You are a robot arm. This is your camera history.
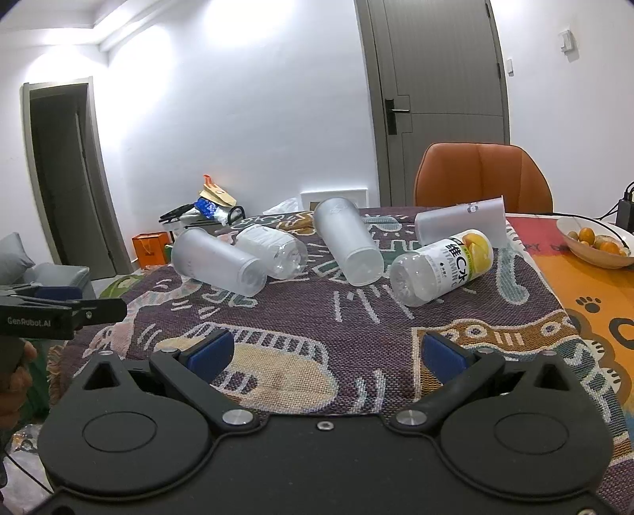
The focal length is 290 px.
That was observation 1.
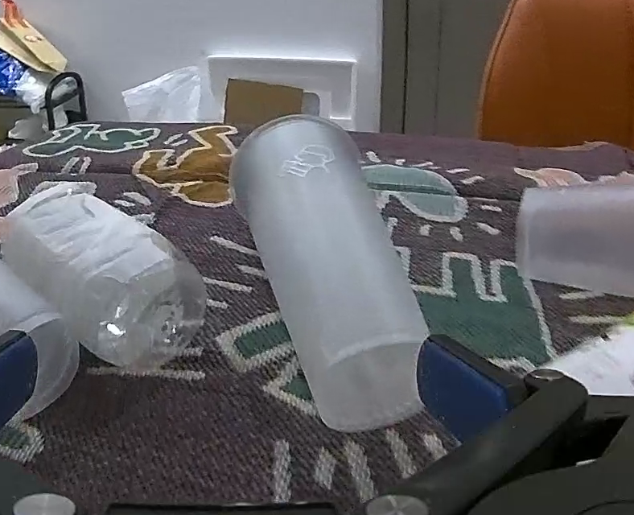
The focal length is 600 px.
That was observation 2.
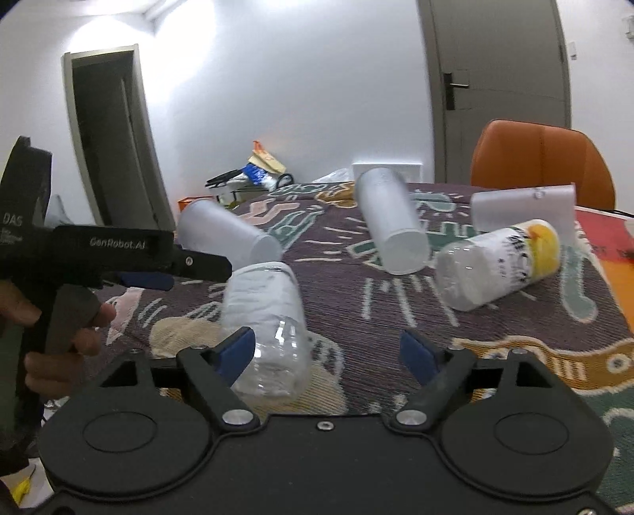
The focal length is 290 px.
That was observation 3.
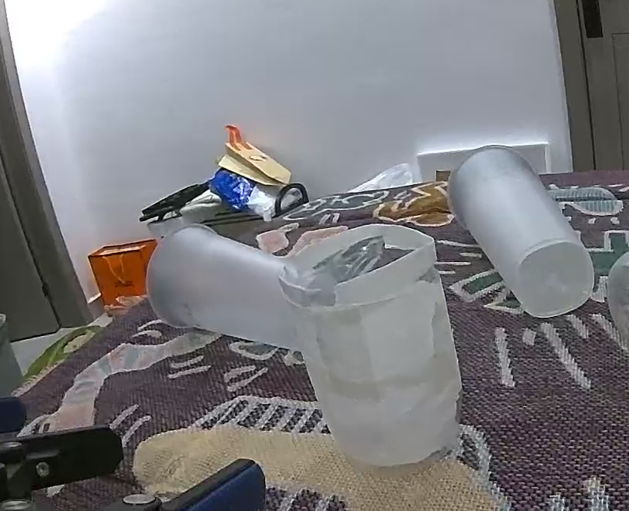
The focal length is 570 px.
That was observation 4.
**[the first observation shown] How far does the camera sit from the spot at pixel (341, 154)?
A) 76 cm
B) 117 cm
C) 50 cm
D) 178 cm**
D) 178 cm

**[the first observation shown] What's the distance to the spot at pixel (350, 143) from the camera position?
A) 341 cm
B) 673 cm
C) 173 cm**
C) 173 cm

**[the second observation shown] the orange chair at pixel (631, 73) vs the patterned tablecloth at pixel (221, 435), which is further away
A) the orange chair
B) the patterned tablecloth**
A) the orange chair

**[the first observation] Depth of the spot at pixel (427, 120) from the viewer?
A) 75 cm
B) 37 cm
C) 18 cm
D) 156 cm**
D) 156 cm

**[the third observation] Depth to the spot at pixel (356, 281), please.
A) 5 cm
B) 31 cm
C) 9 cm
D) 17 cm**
B) 31 cm

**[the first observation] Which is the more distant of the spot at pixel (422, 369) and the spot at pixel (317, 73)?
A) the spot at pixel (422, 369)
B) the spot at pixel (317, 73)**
B) the spot at pixel (317, 73)

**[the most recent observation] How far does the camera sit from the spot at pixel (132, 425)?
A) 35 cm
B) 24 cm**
A) 35 cm

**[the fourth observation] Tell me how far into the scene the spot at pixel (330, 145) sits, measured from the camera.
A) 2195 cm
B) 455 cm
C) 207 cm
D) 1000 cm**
C) 207 cm

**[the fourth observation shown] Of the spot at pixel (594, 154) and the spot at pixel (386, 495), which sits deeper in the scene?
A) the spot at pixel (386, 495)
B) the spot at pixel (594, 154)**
B) the spot at pixel (594, 154)

